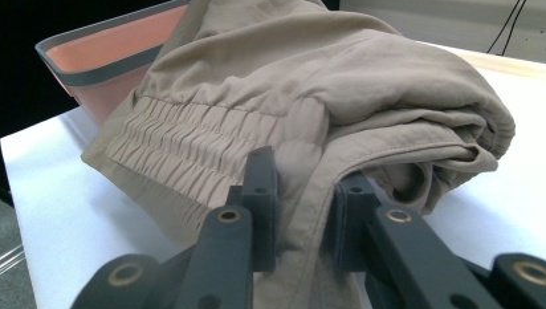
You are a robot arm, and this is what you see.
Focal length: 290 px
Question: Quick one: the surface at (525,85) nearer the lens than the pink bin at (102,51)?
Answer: Yes.

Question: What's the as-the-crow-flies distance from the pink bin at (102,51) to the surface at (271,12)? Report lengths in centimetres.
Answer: 33.6

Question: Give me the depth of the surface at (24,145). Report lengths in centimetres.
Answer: 36.6

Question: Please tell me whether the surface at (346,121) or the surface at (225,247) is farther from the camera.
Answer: surface at (346,121)

